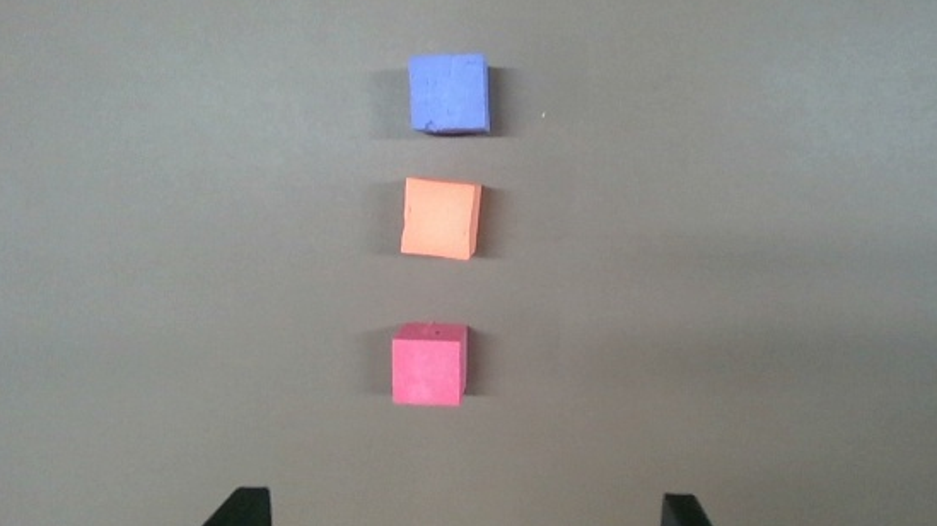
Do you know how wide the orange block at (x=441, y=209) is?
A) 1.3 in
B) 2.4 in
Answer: B) 2.4 in
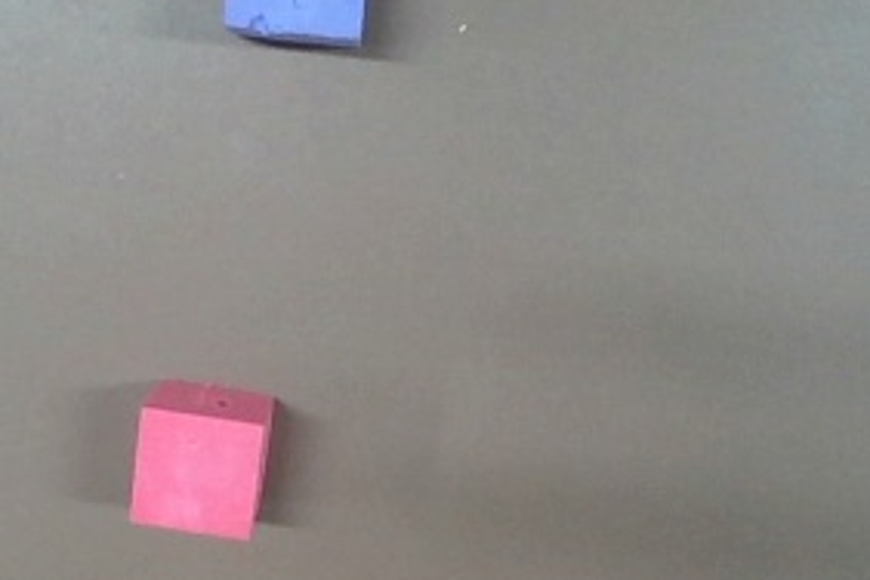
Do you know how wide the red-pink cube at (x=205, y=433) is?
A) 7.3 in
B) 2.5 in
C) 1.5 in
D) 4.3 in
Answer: B) 2.5 in
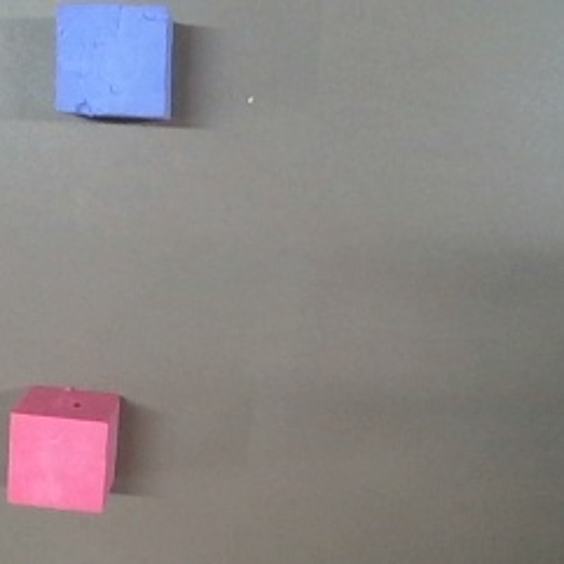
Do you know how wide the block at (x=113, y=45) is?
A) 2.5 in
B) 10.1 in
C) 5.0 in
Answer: A) 2.5 in
